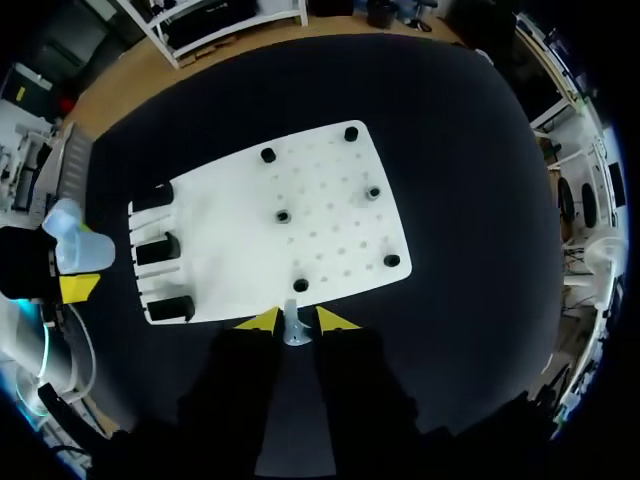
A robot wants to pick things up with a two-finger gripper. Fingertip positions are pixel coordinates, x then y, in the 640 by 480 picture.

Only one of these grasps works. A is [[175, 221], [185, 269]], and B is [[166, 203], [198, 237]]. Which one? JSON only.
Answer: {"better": "A", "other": "slips"}

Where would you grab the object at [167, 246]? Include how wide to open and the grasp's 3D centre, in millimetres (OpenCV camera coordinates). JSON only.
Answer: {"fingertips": [[160, 232], [167, 271]], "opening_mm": 43, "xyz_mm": [-150, 19, 186]}

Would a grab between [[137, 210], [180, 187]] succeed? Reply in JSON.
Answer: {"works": true}

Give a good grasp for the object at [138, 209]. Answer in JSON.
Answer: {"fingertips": [[156, 183], [157, 219]]}

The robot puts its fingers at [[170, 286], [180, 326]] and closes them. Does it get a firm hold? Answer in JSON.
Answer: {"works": true}

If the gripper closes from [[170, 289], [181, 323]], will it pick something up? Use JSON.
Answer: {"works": true}

